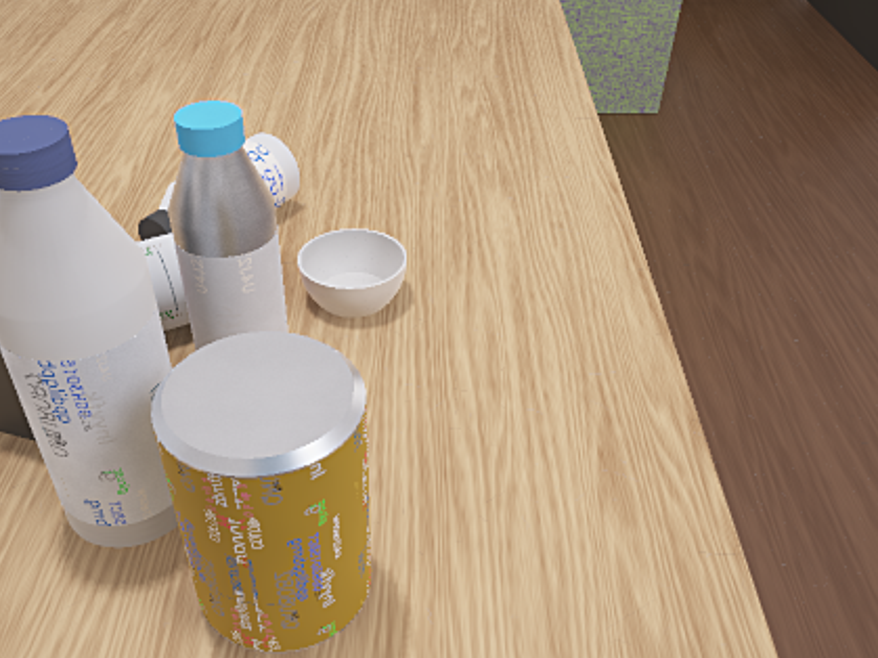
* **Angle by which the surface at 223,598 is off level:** 90°
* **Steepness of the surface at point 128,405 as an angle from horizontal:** 90°
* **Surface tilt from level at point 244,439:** 0°
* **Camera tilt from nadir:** 53°
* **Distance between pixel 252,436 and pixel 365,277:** 10.8 inches
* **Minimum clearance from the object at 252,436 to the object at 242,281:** 3.5 inches
